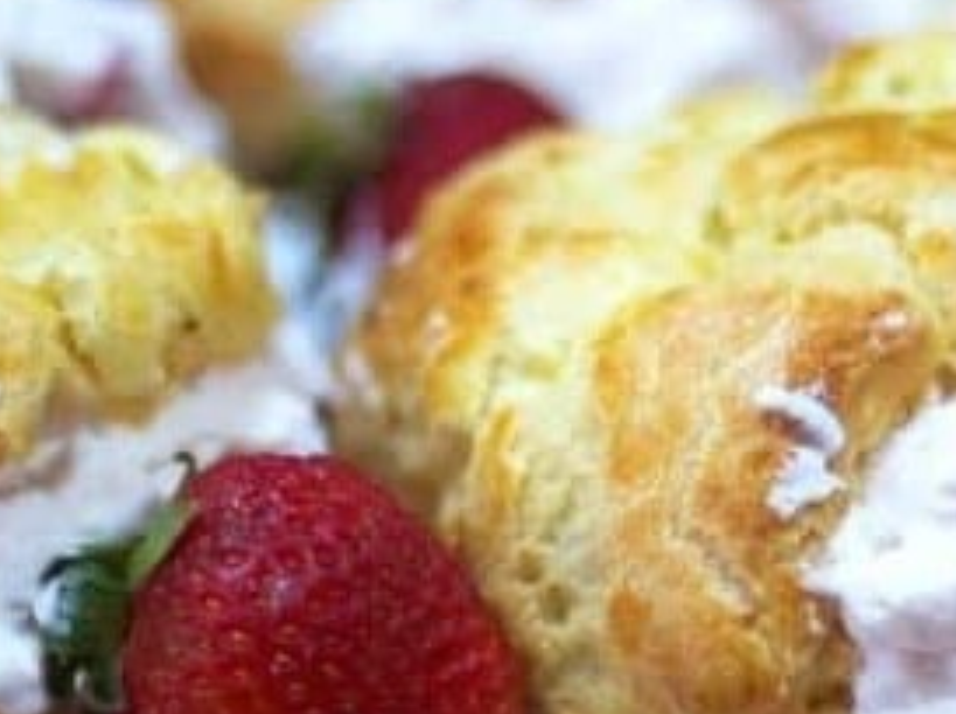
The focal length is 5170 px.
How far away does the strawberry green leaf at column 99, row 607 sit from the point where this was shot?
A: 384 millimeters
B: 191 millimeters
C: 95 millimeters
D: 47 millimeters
A

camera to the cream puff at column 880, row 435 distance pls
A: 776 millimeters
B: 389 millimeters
B

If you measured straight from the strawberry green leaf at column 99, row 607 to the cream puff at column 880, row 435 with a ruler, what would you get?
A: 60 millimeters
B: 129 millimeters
A

